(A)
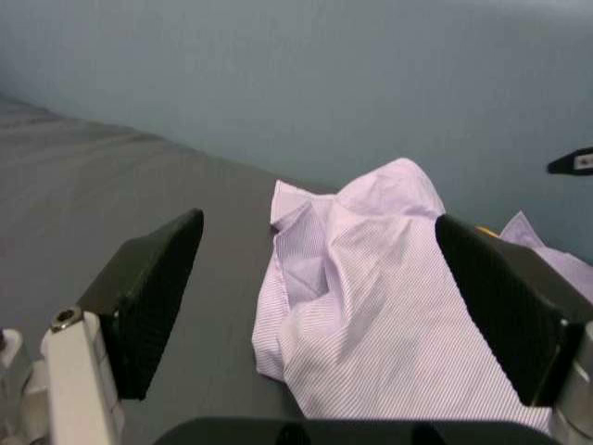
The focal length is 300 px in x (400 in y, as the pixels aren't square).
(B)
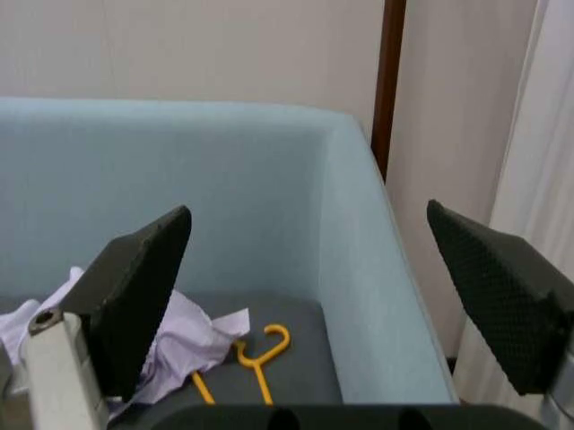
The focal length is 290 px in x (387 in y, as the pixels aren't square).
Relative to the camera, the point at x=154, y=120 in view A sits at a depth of 724 millimetres.
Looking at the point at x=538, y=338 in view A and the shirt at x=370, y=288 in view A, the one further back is the shirt at x=370, y=288 in view A.
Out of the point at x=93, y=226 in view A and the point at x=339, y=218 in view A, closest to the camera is the point at x=339, y=218 in view A.
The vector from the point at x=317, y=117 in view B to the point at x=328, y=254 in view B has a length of 270 millimetres.
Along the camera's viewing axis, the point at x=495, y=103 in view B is 840 millimetres out.
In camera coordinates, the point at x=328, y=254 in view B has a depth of 658 millimetres.
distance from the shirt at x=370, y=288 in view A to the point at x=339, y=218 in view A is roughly 73 millimetres
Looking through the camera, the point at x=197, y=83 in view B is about 804 millimetres away.
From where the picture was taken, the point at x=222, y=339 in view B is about 528 millimetres away.
